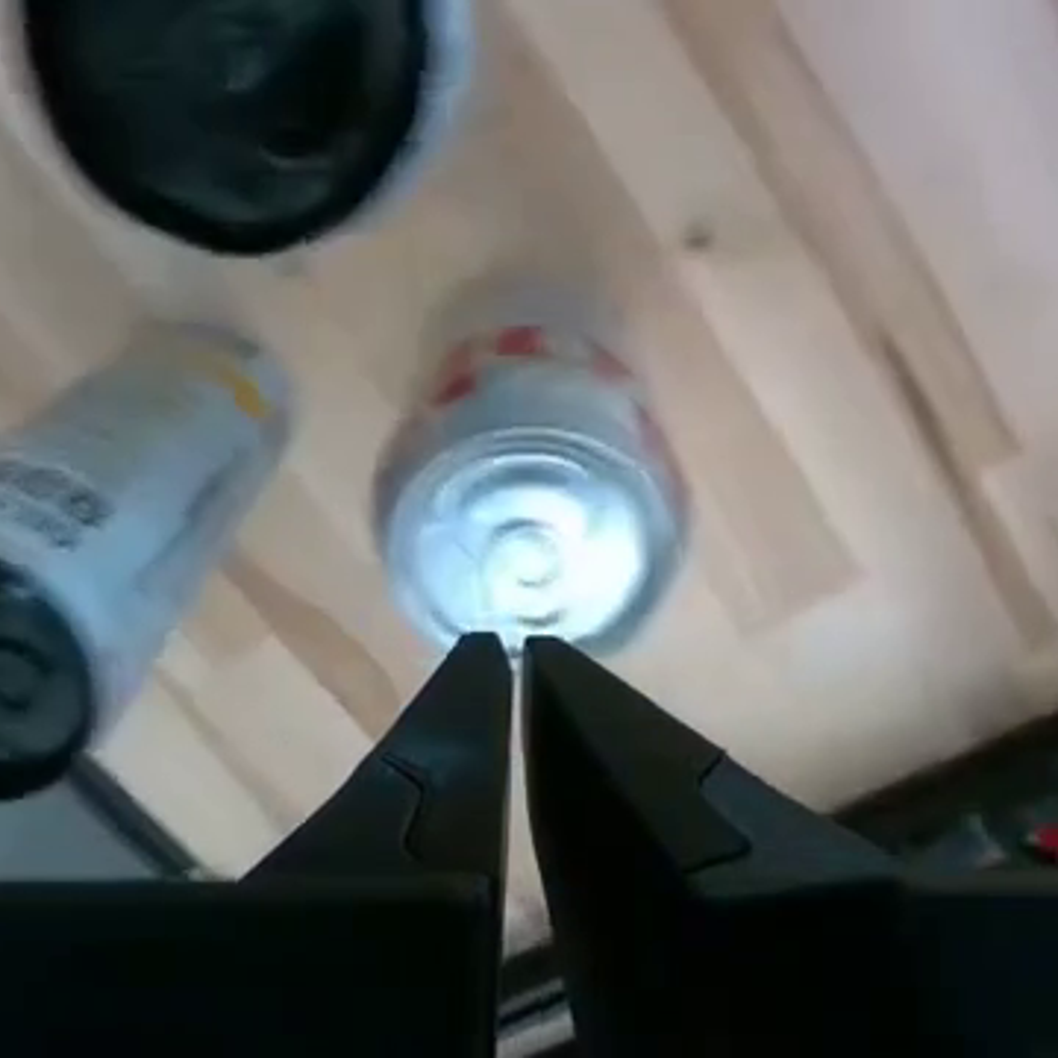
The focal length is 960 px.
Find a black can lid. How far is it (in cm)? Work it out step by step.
Location: (233, 104)
Endpoints: (54, 127), (412, 127)
Size in pixels = 412 - 54 = 358 px
True size ≈ 4.7 cm
Distance from the camera = focal length · true size / size in pixels = 960 · 4.7 / 358 = 12.6 cm
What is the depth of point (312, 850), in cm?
6.1
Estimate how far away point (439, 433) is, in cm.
18.4
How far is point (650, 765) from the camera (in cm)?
7.3
